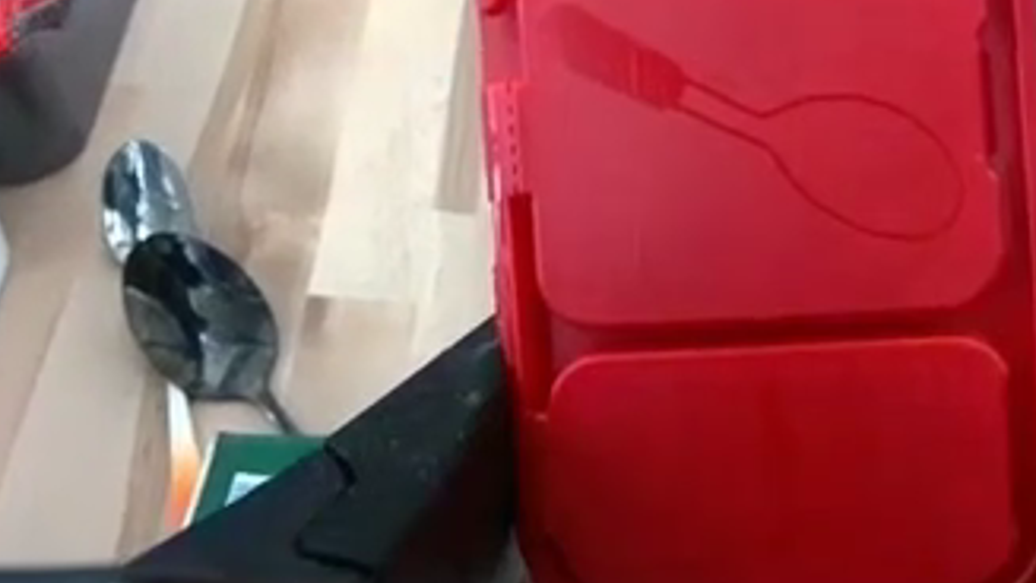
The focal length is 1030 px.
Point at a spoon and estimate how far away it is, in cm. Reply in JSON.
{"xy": [198, 312], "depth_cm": 36.9}
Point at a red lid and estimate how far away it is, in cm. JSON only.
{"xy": [768, 58], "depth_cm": 8.3}
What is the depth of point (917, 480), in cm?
8.2
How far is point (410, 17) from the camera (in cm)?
49.2
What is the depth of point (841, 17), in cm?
8.2
